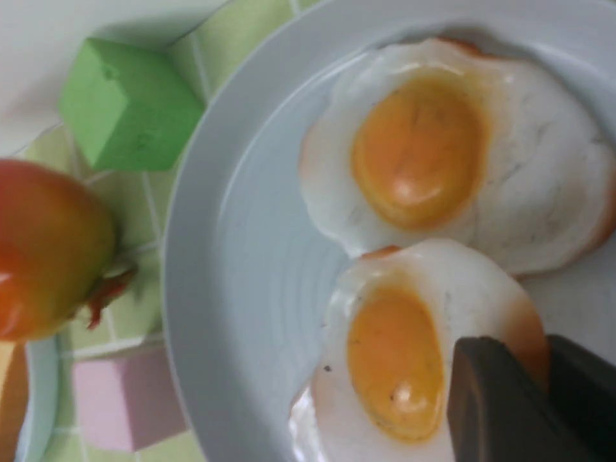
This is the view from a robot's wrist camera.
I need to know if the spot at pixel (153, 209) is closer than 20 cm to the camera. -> no
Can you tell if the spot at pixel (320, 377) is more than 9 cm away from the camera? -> yes
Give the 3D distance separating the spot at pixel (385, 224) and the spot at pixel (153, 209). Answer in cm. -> 11.8 cm
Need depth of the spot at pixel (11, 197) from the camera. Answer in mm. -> 217 mm
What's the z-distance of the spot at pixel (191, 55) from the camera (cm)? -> 22.2 cm
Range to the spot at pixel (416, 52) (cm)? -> 15.9 cm
